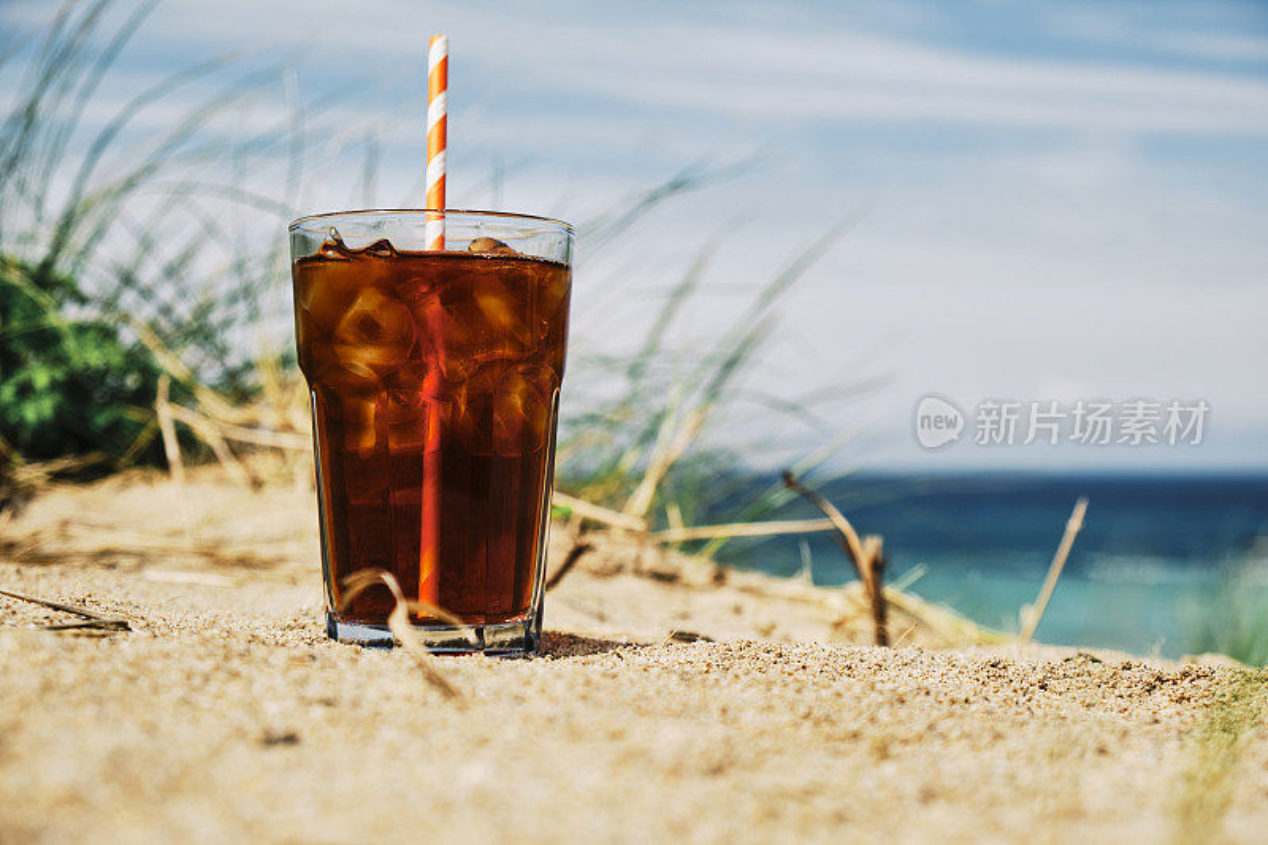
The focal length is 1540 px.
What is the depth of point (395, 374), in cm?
46.0
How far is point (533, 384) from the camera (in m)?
0.47
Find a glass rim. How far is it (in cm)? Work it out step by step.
Position in the image: (427, 211)
Edge pixels: (297, 217), (569, 224)
Size in the image = √((569 - 297)² + (224 - 217)²) = 272 px
Physical size ≈ 8.3 cm
Depth = focal length · physical size / size in the image = 1540 · 8.3 / 272 = 47.0 cm
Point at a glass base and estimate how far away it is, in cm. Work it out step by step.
Position in the image: (444, 636)
Edge pixels: (327, 631), (541, 641)
Size in the image = √((541 - 327)² + (641 - 631)²) = 214 px
Physical size ≈ 6.4 cm
Depth = focal length · physical size / size in the image = 1540 · 6.4 / 214 = 46.1 cm
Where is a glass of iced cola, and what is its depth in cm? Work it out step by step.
Position in the image: (433, 414)
Edge pixels: (420, 211), (446, 649)
Size in the image = √((446 - 420)² + (649 - 211)²) = 439 px
Physical size ≈ 13.2 cm
Depth = focal length · physical size / size in the image = 1540 · 13.2 / 439 = 46.3 cm
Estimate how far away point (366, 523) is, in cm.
46.3
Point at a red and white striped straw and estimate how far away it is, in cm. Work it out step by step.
Position in the image: (436, 137)
Edge pixels: (435, 248), (438, 35)
Size in the image = √((438 - 435)² + (248 - 35)²) = 213 px
Physical size ≈ 6.7 cm
Depth = focal length · physical size / size in the image = 1540 · 6.7 / 213 = 48.4 cm
